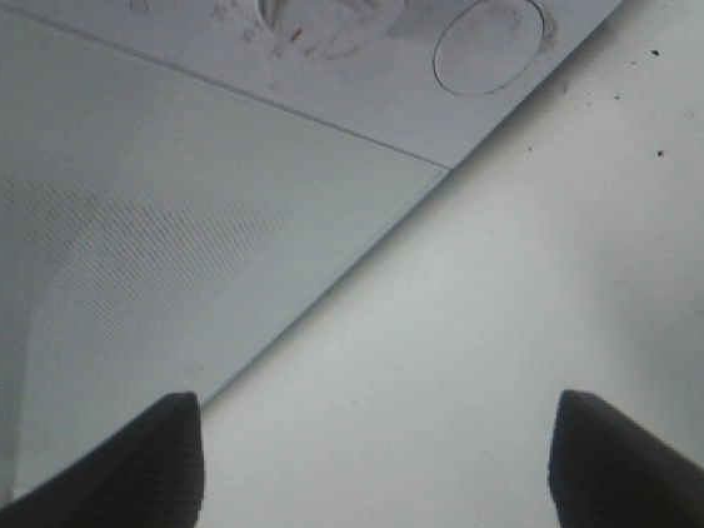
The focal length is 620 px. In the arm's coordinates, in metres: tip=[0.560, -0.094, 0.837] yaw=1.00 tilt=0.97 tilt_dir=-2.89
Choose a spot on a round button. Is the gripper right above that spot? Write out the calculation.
Round button: at (489, 44)
Where the gripper would land: (616, 434)
Gap right in the picture: about -0.009 m
Gap up in the picture: about 0.116 m
Picture right, in the arm's axes = (cos(yaw), sin(yaw)) = (cos(1.00), sin(1.00)) = (0.540, 0.841)
Picture up, in the arm's axes = (-sin(yaw), cos(yaw)) = (-0.841, 0.540)
Move = gap right * picture right + gap up * picture up = -0.009 * (0.540, 0.841) + 0.116 * (-0.841, 0.540) = (-0.102, 0.055) m
New position = tip + move = (0.560, -0.094) + (-0.102, 0.055) = (0.458, -0.039) m
Length of the move = sqrt((-0.102)^2 + 0.055^2) = 0.116 m
Lined up (within 0.02 m)? 0.116 >= 0.02, so no
